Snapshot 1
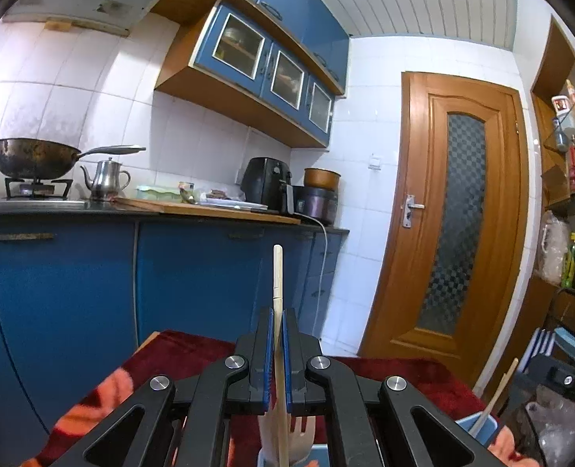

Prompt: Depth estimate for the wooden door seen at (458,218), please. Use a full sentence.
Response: Relative to the camera, the wooden door seen at (458,218) sits at a depth of 43 inches.

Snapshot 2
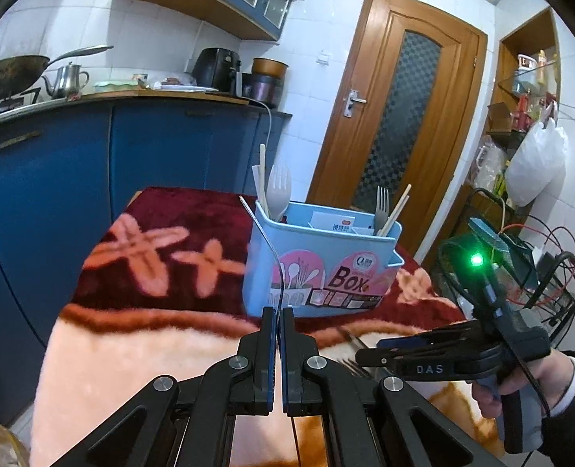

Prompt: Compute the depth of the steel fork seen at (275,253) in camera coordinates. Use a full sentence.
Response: The steel fork seen at (275,253) is at a depth of 8 inches.

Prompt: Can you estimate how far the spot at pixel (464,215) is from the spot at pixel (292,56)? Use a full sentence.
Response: Measured in 3D, the distance from the spot at pixel (292,56) to the spot at pixel (464,215) is 57 inches.

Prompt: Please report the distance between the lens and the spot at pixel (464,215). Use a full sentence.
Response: The photo places the spot at pixel (464,215) at a depth of 23 inches.

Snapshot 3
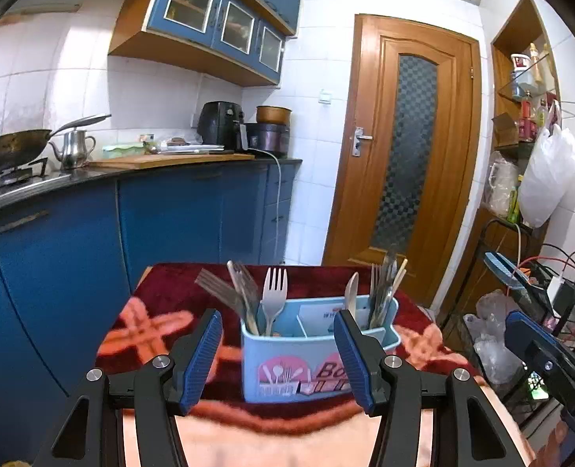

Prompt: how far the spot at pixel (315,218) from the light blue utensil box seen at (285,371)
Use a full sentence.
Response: Between the spot at pixel (315,218) and the light blue utensil box seen at (285,371), the distance is 59 inches.

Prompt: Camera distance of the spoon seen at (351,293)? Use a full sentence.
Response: In this image, the depth of the spoon seen at (351,293) is roughly 10 inches.

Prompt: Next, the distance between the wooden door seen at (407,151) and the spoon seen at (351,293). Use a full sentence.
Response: Measured in 3D, the distance from the wooden door seen at (407,151) to the spoon seen at (351,293) is 52 inches.

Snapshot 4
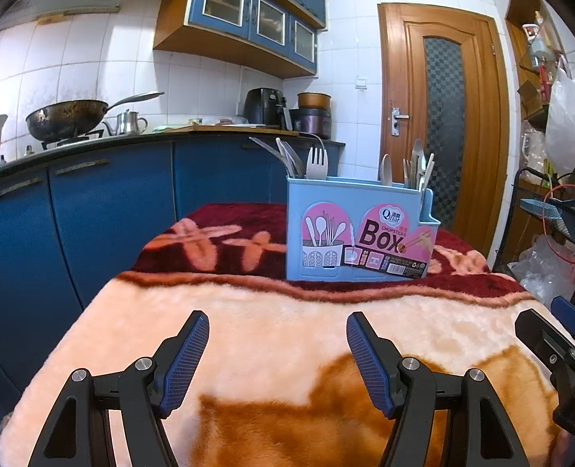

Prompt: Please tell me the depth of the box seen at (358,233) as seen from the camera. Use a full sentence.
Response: The distance between the camera and the box seen at (358,233) comes out to 10 inches.

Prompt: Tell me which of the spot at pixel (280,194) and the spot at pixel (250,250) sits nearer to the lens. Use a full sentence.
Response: Between the spot at pixel (250,250) and the spot at pixel (280,194), the nearer to the camera turns out to be the spot at pixel (250,250).

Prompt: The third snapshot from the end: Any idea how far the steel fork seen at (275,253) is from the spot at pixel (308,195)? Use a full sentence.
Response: Taking depth into account, the steel fork seen at (275,253) and the spot at pixel (308,195) are 57 inches apart.

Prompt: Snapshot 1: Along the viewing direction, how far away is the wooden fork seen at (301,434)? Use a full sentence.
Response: The wooden fork seen at (301,434) lies at roughly 4 inches from the camera.

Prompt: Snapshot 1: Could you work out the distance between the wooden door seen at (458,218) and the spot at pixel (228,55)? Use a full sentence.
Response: The segment joining the wooden door seen at (458,218) and the spot at pixel (228,55) has a length of 54 inches.

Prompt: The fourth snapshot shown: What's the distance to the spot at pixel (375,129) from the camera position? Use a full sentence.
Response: The z-distance from the camera to the spot at pixel (375,129) is 56 inches.

